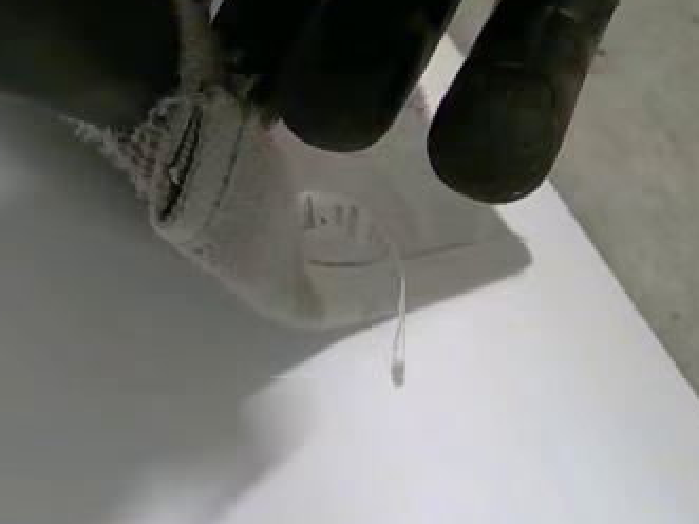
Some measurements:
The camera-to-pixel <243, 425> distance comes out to 23.3 centimetres.
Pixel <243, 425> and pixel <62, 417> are 5.9 centimetres apart.
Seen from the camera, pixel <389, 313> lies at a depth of 32.9 centimetres.
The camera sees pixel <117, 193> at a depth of 24.0 centimetres.
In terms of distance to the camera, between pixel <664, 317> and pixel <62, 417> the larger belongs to pixel <664, 317>.
